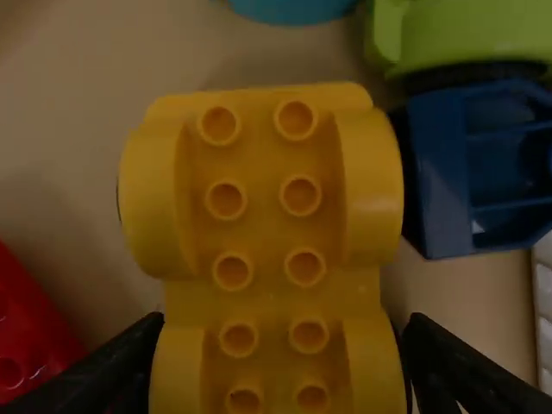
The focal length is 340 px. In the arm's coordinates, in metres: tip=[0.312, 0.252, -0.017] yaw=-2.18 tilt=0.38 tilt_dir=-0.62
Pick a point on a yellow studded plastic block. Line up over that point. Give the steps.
Yellow studded plastic block: at (261, 194)
Spot straight below the gripper: (285, 332)
Offset right in the image ≈ -0.004 m
Offset up in the image ≈ 0.040 m
Image right, in the arm's axes = (cos(yaw), sin(yaw)) = (cos(-2.18), sin(-2.18)) = (-0.572, -0.820)
Image up, in the arm's axes = (-sin(yaw), cos(yaw)) = (0.820, -0.572)
Move = offset right · image right + offset up · image up = -0.004 · (-0.572, -0.820) + 0.040 · (0.820, -0.572) = (0.035, -0.020) m
Goal = tip + move = (0.312, 0.252) + (0.035, -0.020) = (0.347, 0.232) m
Length of the move = √(0.035² + (-0.020)²) = 0.040 m
Lined up to begin with (within 0.02 m)? 0.040 ≥ 0.02, so no
